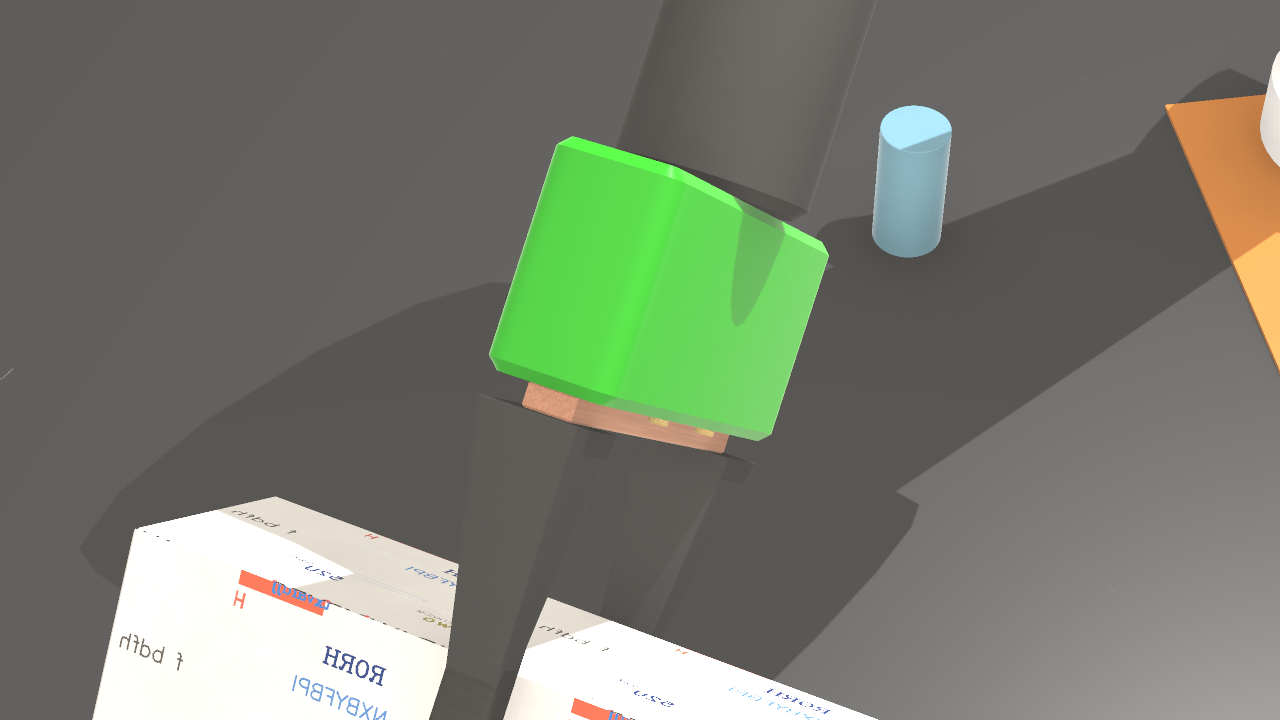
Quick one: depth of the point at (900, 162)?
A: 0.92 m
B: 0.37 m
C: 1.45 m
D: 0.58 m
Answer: A
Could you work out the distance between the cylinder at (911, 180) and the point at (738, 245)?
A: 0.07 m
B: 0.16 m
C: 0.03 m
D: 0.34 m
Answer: D
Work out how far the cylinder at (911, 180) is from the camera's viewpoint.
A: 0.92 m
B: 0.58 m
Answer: A
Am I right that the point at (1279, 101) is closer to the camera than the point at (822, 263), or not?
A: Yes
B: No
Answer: B
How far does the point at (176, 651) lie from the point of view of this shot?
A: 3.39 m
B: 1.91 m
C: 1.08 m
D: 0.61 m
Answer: D
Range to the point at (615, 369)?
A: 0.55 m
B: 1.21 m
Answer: A
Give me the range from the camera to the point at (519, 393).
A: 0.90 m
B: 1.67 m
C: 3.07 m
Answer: A
